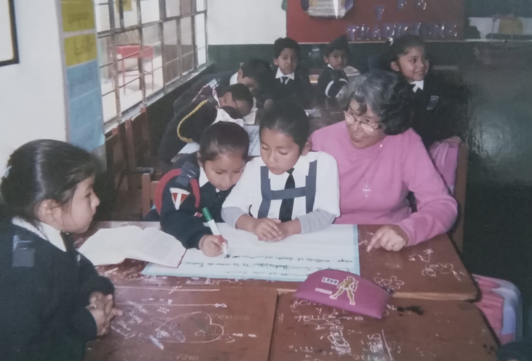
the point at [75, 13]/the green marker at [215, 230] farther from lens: point at [75, 13]
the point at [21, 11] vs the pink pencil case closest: pink pencil case
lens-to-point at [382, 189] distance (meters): 2.23
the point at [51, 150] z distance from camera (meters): 1.58
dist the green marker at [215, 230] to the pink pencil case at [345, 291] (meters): 0.44
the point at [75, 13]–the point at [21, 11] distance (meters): 0.32
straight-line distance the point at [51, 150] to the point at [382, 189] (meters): 1.04
